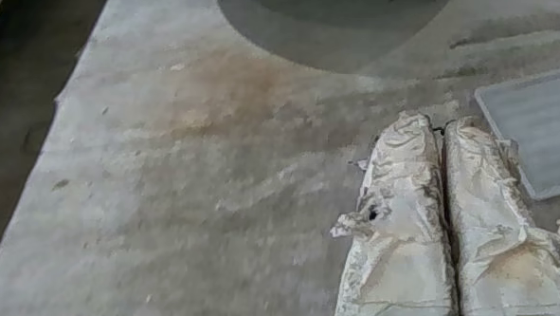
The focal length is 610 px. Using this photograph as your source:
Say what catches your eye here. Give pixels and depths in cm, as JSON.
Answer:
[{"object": "flat ribbed lid", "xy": [557, 131], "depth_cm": 95.0}]

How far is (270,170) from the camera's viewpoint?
105.4cm

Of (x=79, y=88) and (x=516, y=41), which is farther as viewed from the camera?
(x=79, y=88)

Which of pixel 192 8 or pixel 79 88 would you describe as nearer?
pixel 79 88

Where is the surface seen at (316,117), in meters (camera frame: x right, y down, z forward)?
(0.069, -0.074, 1.123)

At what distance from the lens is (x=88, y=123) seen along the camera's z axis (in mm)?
1264

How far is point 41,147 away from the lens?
124.3cm

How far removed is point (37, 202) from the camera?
3.722ft

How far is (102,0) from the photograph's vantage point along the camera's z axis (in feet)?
5.338

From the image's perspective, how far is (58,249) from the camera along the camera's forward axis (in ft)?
3.423

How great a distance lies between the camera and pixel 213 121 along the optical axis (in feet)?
3.876

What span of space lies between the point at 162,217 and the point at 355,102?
1.294 feet

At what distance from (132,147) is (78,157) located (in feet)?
0.336

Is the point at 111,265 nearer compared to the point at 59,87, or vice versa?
the point at 111,265

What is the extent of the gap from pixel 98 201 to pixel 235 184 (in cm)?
23.9

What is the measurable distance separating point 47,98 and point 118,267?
530mm

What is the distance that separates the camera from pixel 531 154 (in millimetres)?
926

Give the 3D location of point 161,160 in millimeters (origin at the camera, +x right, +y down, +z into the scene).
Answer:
(-205, 6, 1136)
